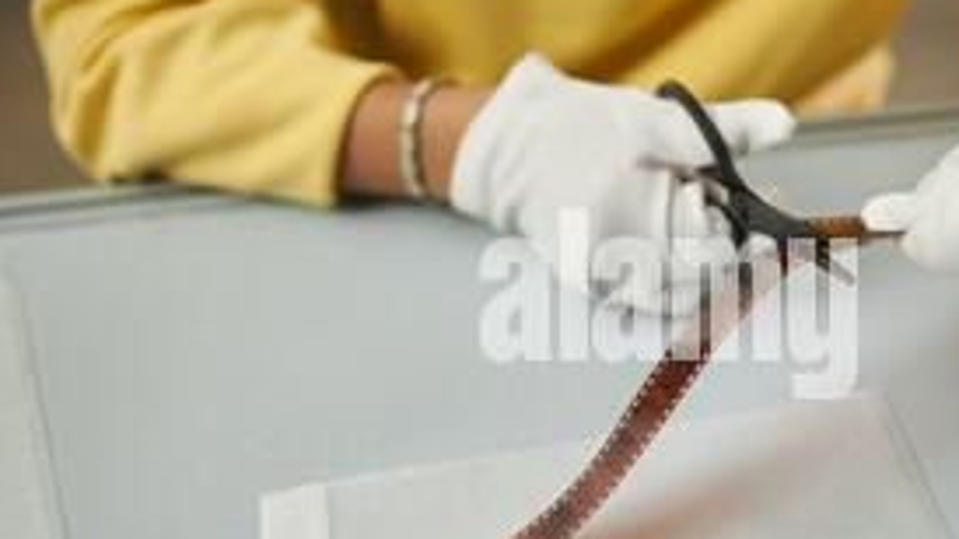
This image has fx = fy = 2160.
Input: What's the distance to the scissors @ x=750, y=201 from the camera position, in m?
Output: Around 0.886m
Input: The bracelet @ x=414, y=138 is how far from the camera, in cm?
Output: Around 92.9cm
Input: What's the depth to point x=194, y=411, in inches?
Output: Around 34.3in
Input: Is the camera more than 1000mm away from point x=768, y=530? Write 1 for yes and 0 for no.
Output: 0
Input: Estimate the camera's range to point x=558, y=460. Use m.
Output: Around 0.863m
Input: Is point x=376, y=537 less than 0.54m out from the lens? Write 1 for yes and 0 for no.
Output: 0
